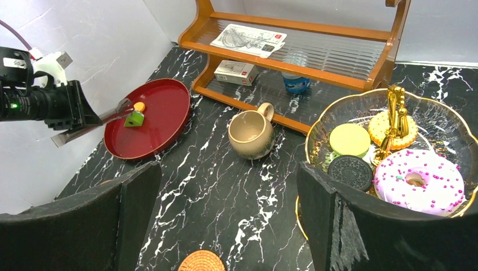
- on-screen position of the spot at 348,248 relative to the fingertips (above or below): below
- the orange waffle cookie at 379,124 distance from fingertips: 21.1 cm
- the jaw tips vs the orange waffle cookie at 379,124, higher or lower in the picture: lower
